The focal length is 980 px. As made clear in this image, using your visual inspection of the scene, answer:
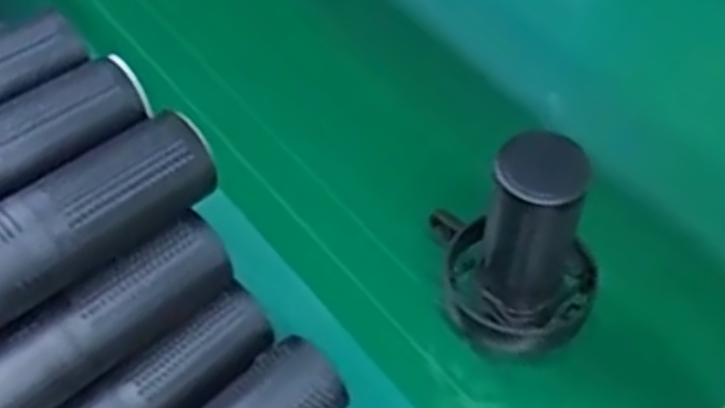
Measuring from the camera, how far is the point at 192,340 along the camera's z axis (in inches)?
21.92

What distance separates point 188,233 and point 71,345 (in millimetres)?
88

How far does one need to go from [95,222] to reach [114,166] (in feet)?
0.112

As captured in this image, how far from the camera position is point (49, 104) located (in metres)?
0.538

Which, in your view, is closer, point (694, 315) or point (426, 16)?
point (694, 315)

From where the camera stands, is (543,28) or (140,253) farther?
(543,28)

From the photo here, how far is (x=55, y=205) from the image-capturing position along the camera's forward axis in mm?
494

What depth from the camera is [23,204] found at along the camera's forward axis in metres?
0.490

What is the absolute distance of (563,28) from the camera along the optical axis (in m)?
1.549

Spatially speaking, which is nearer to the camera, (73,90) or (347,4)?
(73,90)

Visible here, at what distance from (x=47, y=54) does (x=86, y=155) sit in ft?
0.271

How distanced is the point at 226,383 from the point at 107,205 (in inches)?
5.02

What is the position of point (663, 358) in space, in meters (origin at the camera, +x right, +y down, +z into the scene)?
(0.280, 0.145, 0.934)

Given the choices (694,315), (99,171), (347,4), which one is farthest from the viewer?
(347,4)

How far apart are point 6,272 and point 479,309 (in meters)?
0.319

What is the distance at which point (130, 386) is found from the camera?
1.770ft

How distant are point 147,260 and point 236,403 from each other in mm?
95

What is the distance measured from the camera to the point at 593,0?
5.073ft

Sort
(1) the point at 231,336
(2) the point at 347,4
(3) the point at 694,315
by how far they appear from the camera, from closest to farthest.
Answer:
(1) the point at 231,336 → (3) the point at 694,315 → (2) the point at 347,4

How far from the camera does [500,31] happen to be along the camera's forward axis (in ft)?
5.113

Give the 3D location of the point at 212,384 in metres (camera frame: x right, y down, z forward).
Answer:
(-0.085, 0.103, 0.556)

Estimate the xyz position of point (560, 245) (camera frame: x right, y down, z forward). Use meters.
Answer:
(0.121, 0.025, 0.612)

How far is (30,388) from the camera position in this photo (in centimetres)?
50.3
